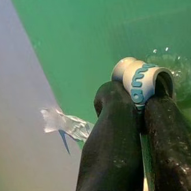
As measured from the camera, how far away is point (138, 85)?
0.09 m

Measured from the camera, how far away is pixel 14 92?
268 mm

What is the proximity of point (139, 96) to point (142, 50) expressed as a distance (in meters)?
0.03

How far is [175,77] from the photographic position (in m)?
0.10

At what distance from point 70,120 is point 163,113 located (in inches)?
5.79

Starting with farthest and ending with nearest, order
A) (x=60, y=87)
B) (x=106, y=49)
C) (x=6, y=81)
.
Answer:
(x=6, y=81)
(x=60, y=87)
(x=106, y=49)

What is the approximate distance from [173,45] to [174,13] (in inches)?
0.56

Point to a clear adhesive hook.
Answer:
[177,71]

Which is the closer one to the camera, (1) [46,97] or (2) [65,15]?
(2) [65,15]

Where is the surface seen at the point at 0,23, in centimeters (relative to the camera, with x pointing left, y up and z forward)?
(8.2, 6.3, 20.7)

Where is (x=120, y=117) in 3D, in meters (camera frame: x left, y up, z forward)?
(-0.008, -0.007, 0.072)

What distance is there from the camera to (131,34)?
11.1cm

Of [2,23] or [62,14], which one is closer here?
[62,14]

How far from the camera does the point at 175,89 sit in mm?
109

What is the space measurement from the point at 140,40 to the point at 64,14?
5.6 centimetres

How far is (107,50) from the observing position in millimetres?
130

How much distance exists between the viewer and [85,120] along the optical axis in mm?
197

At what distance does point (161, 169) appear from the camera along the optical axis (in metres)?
0.06
